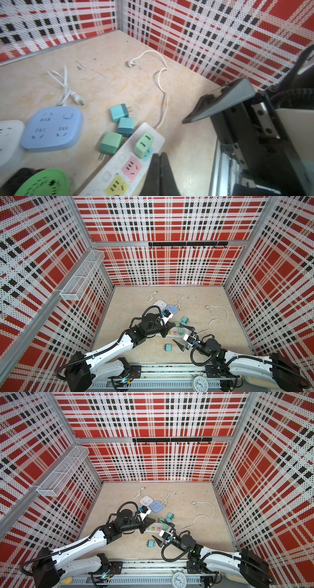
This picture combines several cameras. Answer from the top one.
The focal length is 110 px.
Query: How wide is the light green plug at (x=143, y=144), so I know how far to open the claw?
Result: About 2.9 cm across.
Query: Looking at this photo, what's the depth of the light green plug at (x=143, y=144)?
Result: The light green plug at (x=143, y=144) sits about 23.6 cm away.
